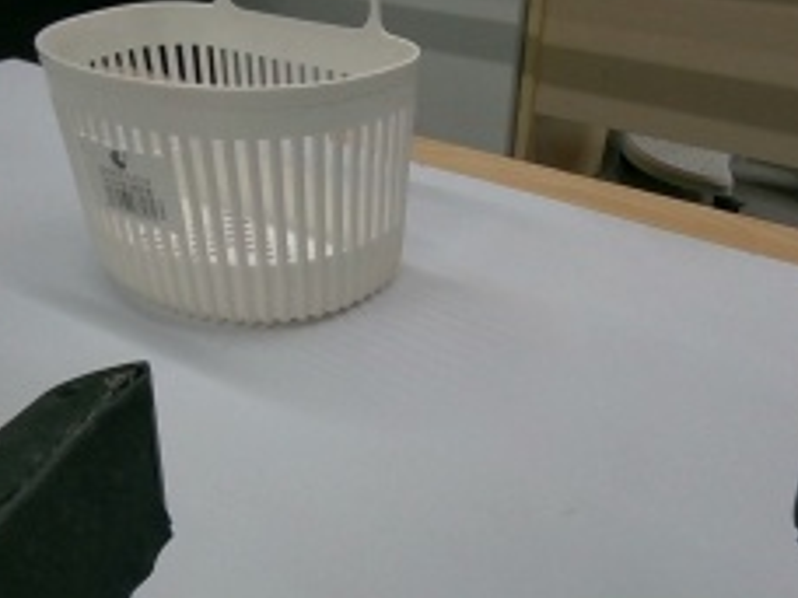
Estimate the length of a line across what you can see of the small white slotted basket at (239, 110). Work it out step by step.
Physical span ≈ 14.2 cm
Edges: (75, 181), (414, 82)
Apparent span = √((414 − 75)² + (181 − 82)²) = 353 px
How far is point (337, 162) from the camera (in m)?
0.284
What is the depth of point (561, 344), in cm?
31.5
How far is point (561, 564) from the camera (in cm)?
22.0
